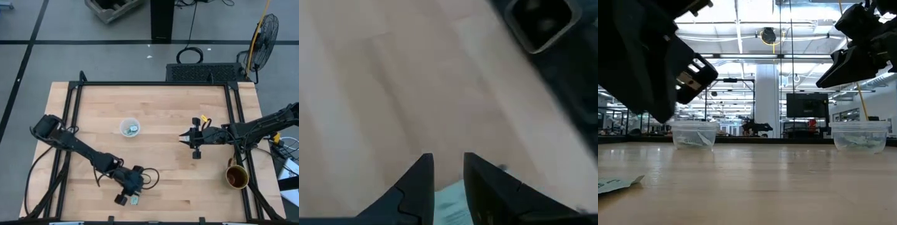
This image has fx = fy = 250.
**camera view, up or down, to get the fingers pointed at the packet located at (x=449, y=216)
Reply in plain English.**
It's down.

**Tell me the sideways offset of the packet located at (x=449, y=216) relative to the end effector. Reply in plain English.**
It comes to 0.004 m right.

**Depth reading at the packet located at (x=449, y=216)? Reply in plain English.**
Maybe 0.137 m.

